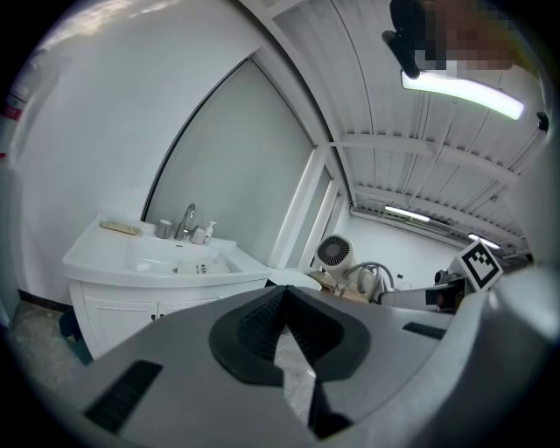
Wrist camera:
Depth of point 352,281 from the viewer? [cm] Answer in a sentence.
In this image, the depth of point 352,281 is roughly 21.9 centimetres.
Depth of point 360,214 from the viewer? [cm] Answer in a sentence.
In this image, the depth of point 360,214 is roughly 429.1 centimetres.
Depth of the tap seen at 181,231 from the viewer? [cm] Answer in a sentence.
In this image, the depth of the tap seen at 181,231 is roughly 72.4 centimetres.
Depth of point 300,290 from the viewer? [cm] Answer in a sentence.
In this image, the depth of point 300,290 is roughly 10.0 centimetres.
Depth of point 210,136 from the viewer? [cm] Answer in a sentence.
In this image, the depth of point 210,136 is roughly 86.6 centimetres.
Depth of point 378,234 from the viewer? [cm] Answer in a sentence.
In this image, the depth of point 378,234 is roughly 390.8 centimetres.
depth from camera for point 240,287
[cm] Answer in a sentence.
The distance between the lens and point 240,287 is 67.9 centimetres.
